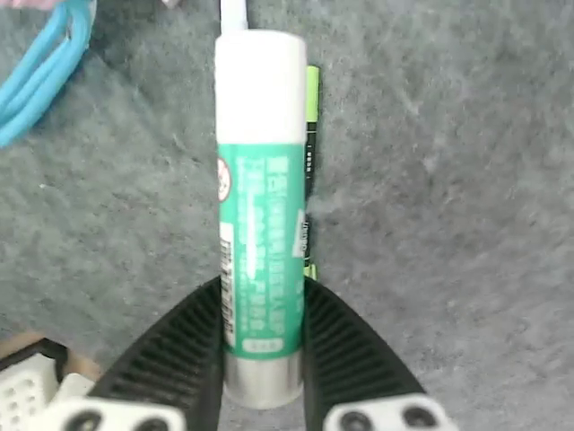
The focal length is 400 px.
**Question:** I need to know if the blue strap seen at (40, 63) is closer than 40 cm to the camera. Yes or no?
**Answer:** Yes.

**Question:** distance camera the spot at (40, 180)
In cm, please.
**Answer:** Roughly 19.7 cm.

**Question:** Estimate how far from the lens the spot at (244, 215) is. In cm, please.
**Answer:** Depth: 9.9 cm.

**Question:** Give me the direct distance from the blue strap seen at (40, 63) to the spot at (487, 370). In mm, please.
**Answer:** It's about 299 mm.

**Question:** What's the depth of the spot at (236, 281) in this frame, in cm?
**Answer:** The spot at (236, 281) sits about 10.4 cm away.

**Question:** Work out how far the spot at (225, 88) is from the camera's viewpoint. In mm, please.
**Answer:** I'd say 97 mm.

